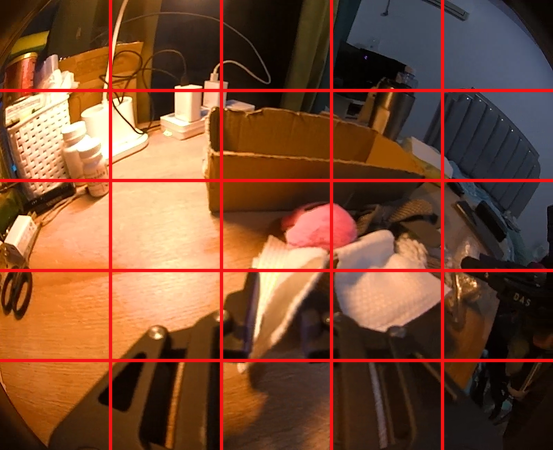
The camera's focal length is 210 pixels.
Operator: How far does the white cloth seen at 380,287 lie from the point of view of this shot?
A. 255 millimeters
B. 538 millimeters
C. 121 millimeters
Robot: C
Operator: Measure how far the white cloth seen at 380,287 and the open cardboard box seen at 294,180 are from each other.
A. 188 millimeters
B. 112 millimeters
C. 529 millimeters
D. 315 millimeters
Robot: B
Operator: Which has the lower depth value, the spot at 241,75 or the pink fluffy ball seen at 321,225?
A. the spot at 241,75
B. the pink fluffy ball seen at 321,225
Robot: B
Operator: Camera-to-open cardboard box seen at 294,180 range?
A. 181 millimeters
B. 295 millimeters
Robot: A
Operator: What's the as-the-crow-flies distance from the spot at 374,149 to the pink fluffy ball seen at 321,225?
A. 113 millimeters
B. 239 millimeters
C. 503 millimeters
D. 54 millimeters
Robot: B
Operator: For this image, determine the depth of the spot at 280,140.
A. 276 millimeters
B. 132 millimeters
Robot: A
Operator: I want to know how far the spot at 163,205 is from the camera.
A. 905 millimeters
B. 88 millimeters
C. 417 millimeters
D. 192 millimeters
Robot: D
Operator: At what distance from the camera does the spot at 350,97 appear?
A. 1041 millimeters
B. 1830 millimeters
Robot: A
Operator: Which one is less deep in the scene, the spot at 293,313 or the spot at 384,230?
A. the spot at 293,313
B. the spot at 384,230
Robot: A
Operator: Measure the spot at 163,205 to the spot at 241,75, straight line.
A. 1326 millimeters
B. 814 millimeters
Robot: B
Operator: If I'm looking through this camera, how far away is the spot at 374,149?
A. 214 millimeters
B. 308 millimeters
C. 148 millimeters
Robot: B
